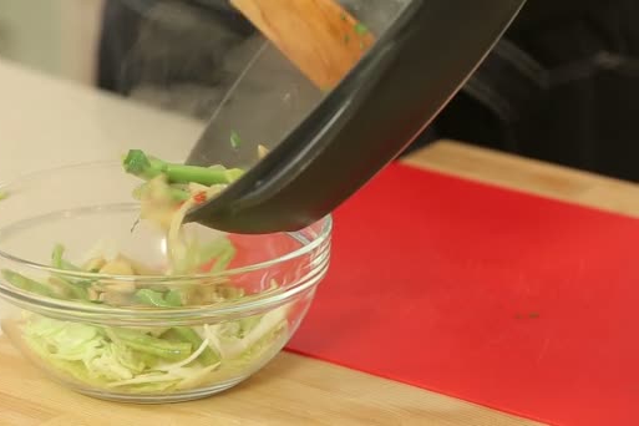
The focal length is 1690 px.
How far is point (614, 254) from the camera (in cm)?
120.4
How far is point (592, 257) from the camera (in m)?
1.196
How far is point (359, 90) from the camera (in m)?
0.861
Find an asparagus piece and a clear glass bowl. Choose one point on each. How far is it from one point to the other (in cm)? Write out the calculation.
Asparagus piece: at (177, 171), depth ≈ 99.3 cm
Clear glass bowl: at (105, 299), depth ≈ 95.5 cm
Difference in the image plane ≈ 8.3 cm
Depth difference = 99.3 − 95.5 = 3.8 cm
Straight-line distance = √(difference in the image plane² + depth difference²) = √(8.3² + 3.8²) = 9.1 cm
